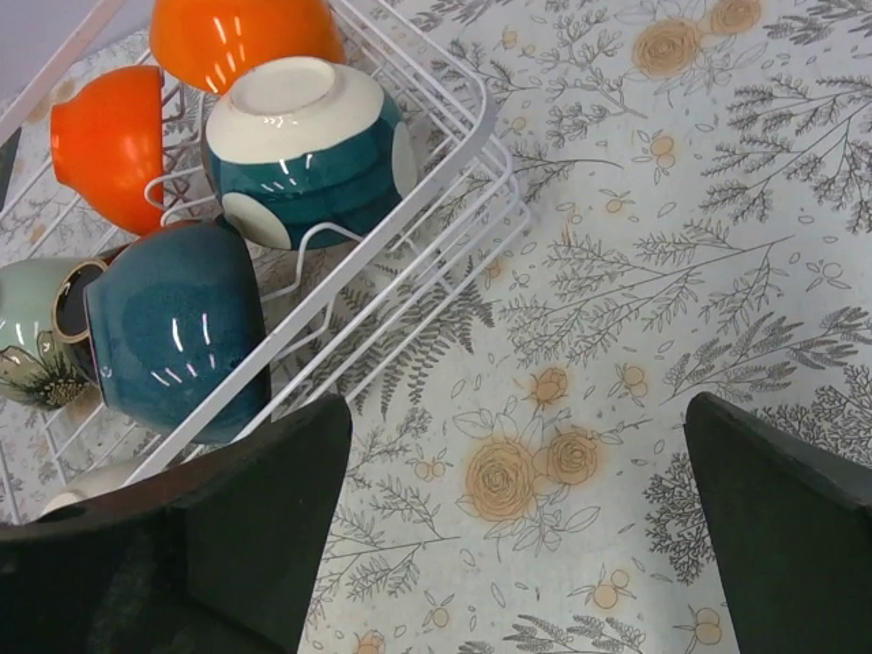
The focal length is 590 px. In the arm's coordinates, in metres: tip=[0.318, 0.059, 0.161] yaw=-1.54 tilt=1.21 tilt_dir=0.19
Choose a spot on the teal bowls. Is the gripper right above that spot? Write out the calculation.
Teal bowls: pixel (176, 327)
Spot straight below the gripper: (645, 458)
Error right in the picture ≈ -0.186 m
Error up in the picture ≈ 0.056 m
Picture right, in the arm's axes = (cos(yaw), sin(yaw)) = (cos(-1.54), sin(-1.54)) = (0.031, -1.000)
Picture up, in the arm's axes = (-sin(yaw), cos(yaw)) = (1.000, 0.031)
Move = error right × picture right + error up × picture up = -0.186 × (0.031, -1.000) + 0.056 × (1.000, 0.031) = (0.050, 0.188) m
Target = tip + move = (0.318, 0.059) + (0.050, 0.188) = (0.368, 0.247) m
Distance to move = √(0.050² + 0.188²) = 0.195 m
Lined up (within 0.02 m)? 0.195 ≥ 0.02, so no
